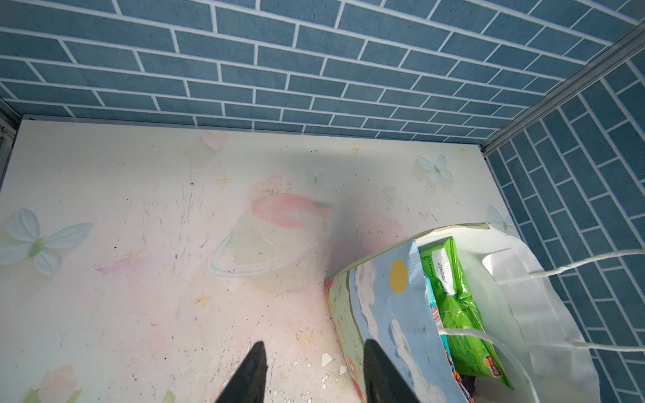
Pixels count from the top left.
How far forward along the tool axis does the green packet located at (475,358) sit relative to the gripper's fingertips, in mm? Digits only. 101
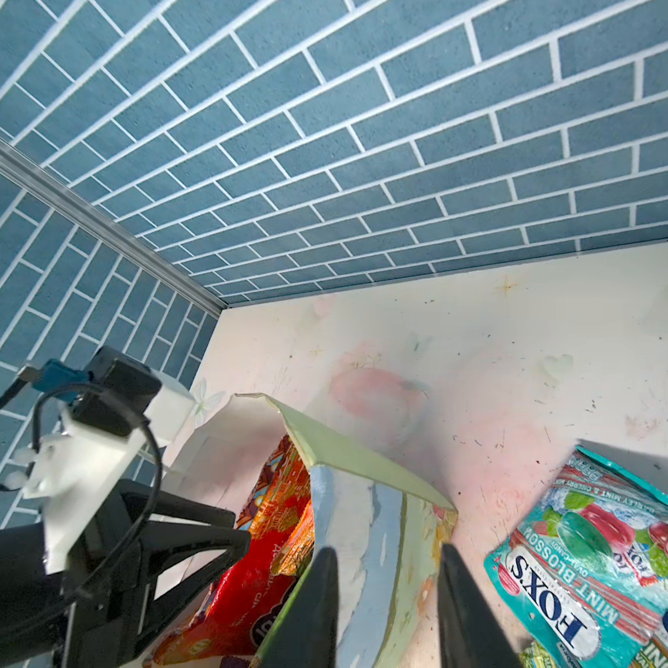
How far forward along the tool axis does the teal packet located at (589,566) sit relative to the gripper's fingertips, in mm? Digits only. 148
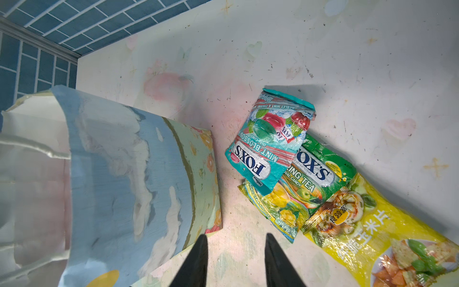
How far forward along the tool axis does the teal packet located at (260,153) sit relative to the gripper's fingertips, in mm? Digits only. 191
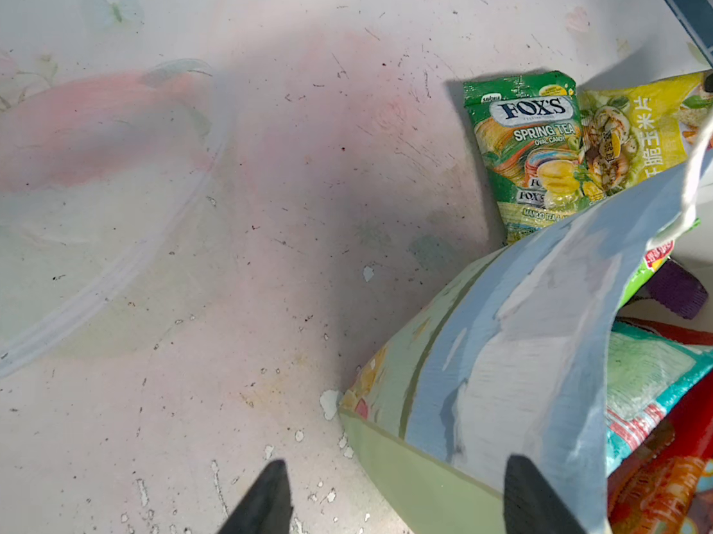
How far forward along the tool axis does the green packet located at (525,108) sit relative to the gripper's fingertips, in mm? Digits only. 355
